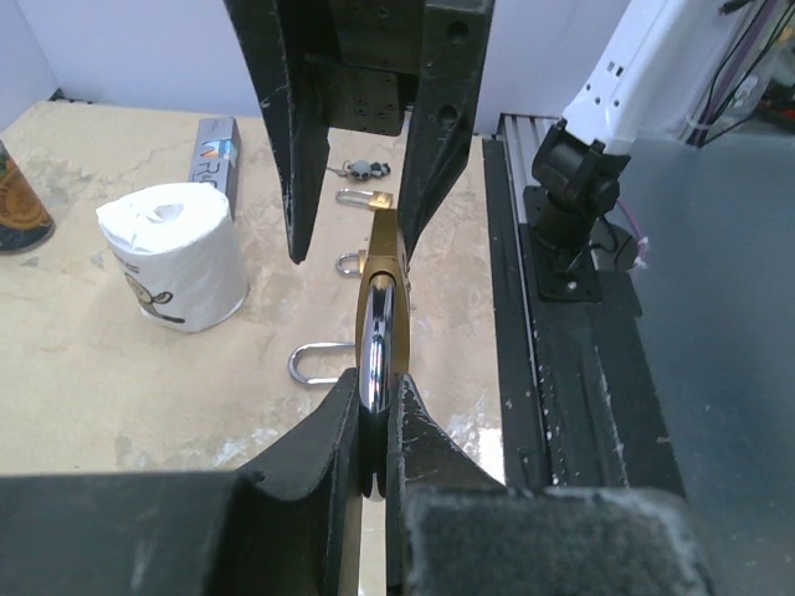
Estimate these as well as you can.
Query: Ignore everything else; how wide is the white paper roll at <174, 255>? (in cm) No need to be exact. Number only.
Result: 11
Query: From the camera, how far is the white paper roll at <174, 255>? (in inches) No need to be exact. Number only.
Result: 16
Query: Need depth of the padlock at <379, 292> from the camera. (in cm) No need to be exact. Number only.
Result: 14
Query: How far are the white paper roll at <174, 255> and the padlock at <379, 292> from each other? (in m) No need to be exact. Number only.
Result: 0.34
